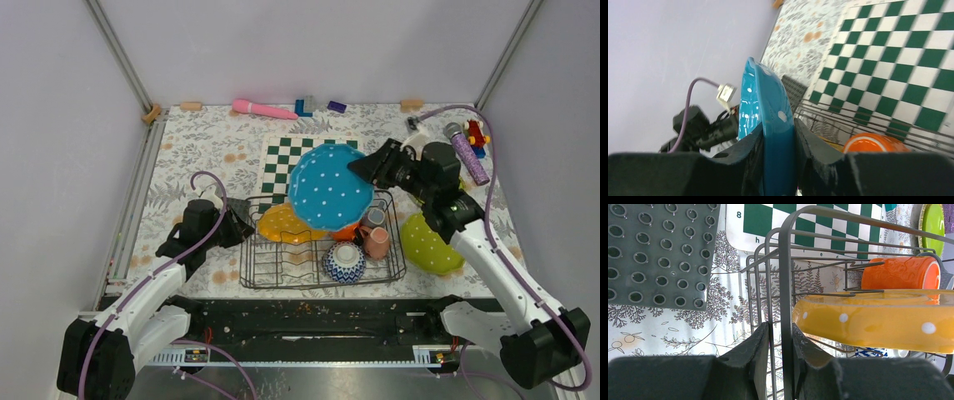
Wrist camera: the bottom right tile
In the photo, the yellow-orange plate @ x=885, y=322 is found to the right of the gripper.
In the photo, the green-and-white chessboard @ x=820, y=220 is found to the right of the gripper.
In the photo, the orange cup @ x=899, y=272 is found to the right of the gripper.
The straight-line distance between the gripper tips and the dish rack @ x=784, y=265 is 2.5 inches.
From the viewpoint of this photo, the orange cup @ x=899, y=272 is 10.0 inches away.
